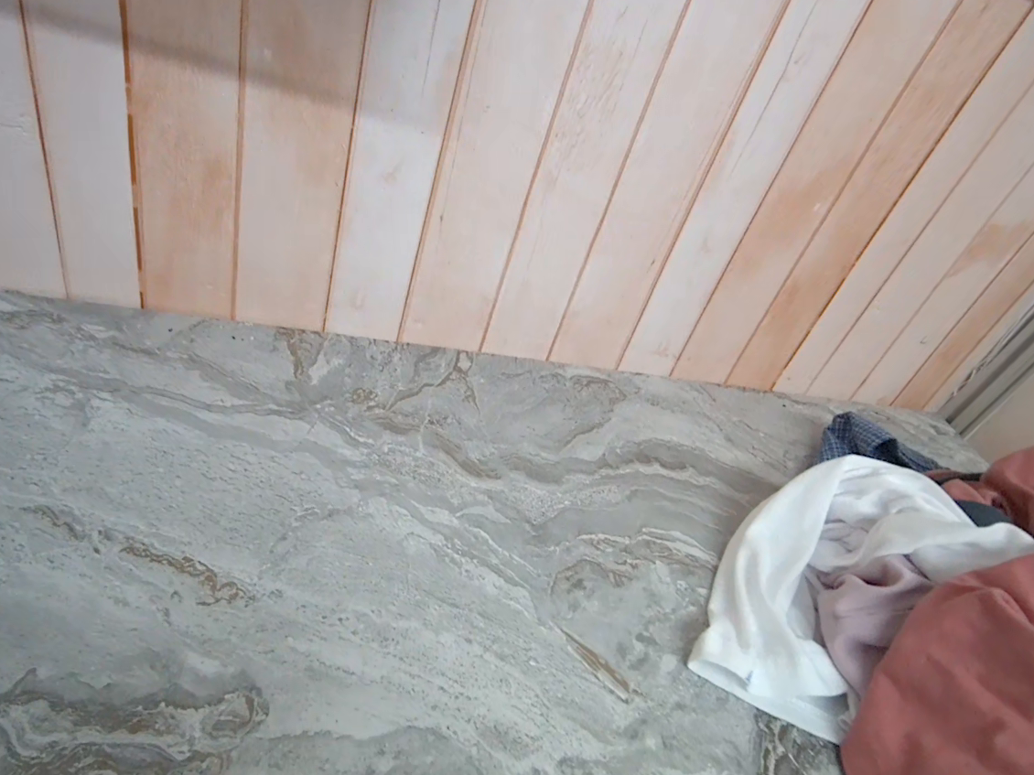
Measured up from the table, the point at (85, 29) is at 14.9 cm.
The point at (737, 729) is 0.0 cm above the table.
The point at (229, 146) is 10.5 cm above the table.
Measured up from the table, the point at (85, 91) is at 11.8 cm.
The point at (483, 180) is 11.9 cm above the table.
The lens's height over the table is 28.2 cm.
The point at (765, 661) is 1.9 cm above the table.
